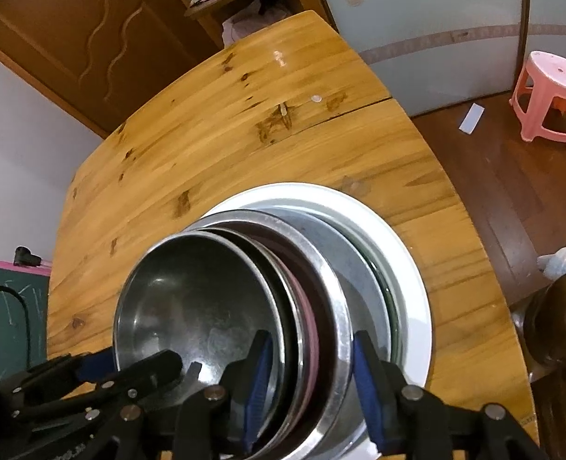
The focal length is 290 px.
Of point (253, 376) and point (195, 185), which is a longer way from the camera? Point (195, 185).
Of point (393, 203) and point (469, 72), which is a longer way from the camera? Point (469, 72).
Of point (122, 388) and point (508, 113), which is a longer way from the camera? Point (508, 113).
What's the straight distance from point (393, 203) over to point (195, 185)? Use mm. 206 mm.
